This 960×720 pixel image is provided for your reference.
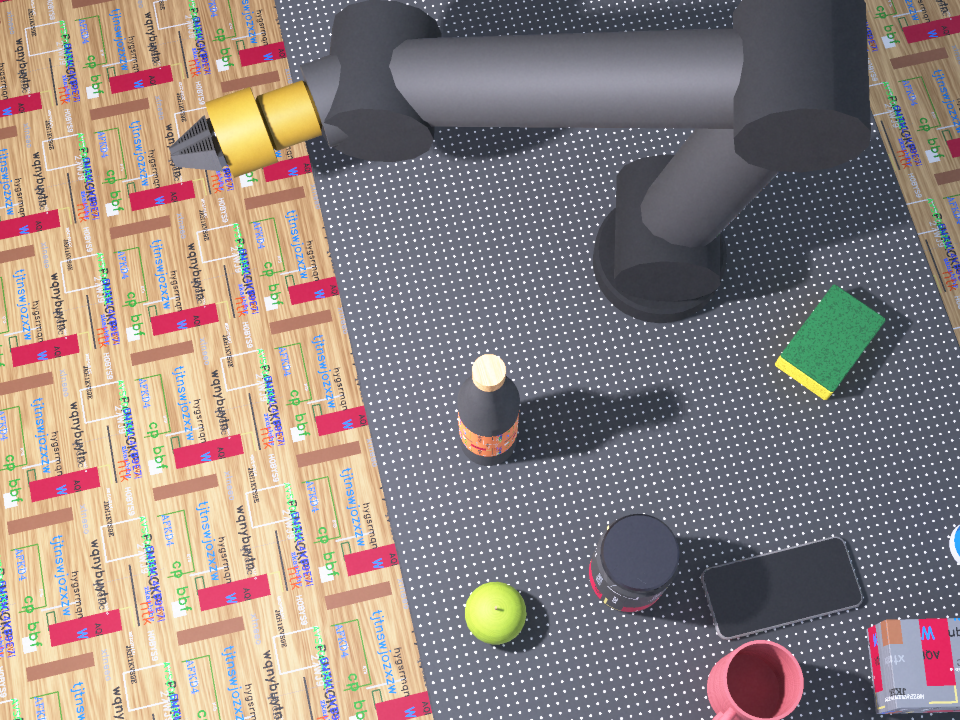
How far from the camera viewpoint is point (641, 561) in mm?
1260

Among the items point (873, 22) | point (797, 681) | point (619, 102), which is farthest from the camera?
point (873, 22)

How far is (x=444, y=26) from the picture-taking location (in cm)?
158.6

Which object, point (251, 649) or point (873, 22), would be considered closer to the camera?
point (251, 649)

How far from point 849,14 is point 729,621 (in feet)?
1.994

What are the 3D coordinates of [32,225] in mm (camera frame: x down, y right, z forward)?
(-222, -739, 2235)

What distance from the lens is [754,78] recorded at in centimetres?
107.1

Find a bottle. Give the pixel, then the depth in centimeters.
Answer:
[488, 412], 126.3 centimeters

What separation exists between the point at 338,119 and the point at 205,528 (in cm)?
97.3

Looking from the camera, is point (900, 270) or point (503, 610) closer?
point (503, 610)

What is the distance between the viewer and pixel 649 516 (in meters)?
1.274

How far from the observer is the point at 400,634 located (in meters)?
2.021

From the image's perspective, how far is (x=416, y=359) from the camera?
4.771ft

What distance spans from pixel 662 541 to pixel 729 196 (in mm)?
325

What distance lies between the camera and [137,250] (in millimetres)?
2221

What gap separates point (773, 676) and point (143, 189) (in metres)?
1.385

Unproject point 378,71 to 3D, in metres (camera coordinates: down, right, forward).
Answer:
(-0.271, -0.095, 1.270)

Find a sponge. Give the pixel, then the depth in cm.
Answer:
[830, 342], 142.2 cm

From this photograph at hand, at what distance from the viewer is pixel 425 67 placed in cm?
125.0
